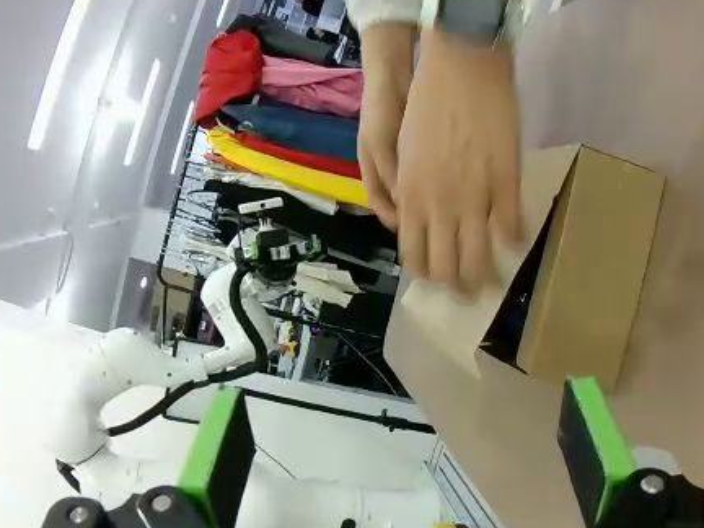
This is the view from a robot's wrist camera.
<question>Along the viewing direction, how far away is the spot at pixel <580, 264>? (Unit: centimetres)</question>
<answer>The depth at the spot at pixel <580, 264> is 42.9 centimeters.</answer>
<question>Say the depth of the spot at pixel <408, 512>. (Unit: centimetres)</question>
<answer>Looking through the camera, the spot at pixel <408, 512> is about 98.6 centimeters away.</answer>
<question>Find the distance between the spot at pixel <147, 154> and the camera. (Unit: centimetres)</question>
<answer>In camera coordinates, the spot at pixel <147, 154> has a depth of 591.3 centimeters.</answer>
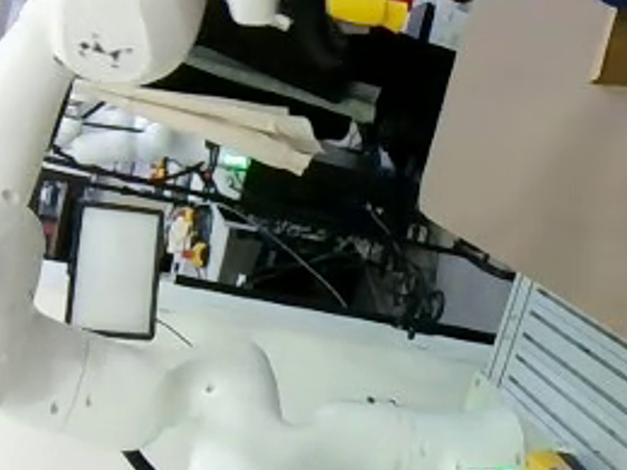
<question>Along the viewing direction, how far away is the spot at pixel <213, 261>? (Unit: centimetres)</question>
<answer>The depth at the spot at pixel <213, 261> is 329.4 centimeters.</answer>
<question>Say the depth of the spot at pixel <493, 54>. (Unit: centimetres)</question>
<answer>Looking through the camera, the spot at pixel <493, 54> is about 100.5 centimeters away.</answer>
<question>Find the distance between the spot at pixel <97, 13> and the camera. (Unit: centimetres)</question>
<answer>In camera coordinates, the spot at pixel <97, 13> has a depth of 46.4 centimeters.</answer>
